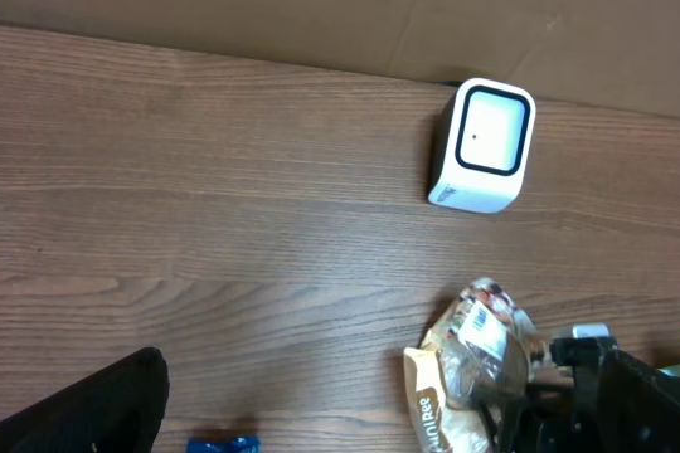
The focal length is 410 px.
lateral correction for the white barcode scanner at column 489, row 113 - Right
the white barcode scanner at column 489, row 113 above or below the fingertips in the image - Above
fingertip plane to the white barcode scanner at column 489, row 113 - 354 mm
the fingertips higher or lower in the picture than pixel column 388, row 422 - Higher
